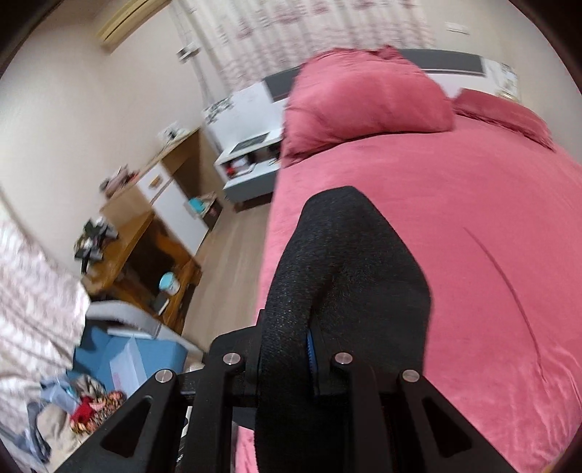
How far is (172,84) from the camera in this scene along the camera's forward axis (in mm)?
1350

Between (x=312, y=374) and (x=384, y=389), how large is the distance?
0.089 ft

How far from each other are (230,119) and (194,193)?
87.8 centimetres

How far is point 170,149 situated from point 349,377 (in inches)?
66.84

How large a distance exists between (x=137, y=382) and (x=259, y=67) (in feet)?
6.482

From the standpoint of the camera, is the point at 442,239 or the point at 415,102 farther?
the point at 415,102

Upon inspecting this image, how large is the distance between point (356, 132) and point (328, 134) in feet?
0.414

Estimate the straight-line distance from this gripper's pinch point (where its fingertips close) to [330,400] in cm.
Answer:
6.8

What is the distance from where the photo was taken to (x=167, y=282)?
1.114 m

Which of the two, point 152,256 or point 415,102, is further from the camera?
point 152,256

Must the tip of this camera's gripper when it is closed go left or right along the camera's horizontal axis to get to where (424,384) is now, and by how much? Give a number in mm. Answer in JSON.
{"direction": "right", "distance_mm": 47}

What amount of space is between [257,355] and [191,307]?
130.8 cm

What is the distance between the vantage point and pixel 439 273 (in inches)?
13.97

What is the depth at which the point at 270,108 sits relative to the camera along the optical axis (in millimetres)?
1430

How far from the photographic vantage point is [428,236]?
16.41 inches

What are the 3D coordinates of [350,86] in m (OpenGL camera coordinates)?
(0.275, 0.712, -0.734)

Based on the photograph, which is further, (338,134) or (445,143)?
(338,134)

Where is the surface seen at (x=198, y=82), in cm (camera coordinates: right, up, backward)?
(-73.1, 142.0, -136.7)

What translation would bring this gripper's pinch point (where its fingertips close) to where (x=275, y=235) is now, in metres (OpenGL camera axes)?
(-0.029, 0.085, -0.490)

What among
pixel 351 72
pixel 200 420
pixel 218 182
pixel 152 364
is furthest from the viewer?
pixel 218 182

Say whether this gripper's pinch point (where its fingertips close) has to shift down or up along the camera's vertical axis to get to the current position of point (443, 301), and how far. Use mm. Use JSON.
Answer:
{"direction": "down", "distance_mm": 47}

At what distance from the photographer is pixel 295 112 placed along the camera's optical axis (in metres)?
0.845

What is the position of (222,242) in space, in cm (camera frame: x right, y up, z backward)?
(-45.4, 8.0, -157.7)

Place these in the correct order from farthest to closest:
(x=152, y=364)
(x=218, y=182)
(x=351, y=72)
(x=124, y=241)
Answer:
(x=218, y=182), (x=124, y=241), (x=351, y=72), (x=152, y=364)

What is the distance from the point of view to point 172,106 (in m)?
1.490

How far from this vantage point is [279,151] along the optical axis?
1561mm

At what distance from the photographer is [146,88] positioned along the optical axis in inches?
51.67
